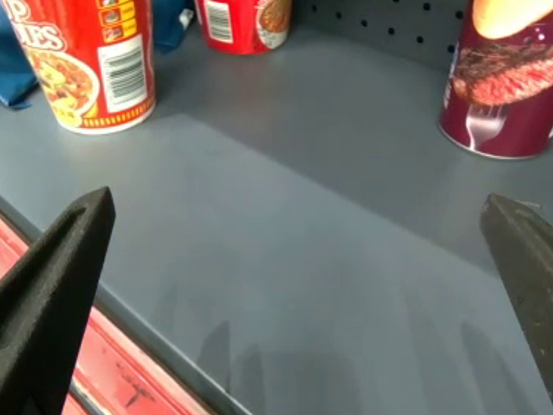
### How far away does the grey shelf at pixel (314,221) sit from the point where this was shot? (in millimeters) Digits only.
245

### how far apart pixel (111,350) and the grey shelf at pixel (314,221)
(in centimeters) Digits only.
11.3

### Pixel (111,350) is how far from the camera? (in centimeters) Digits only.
19.9

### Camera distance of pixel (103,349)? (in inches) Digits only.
8.0

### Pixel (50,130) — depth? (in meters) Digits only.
0.291

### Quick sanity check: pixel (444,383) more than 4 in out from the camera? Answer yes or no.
yes

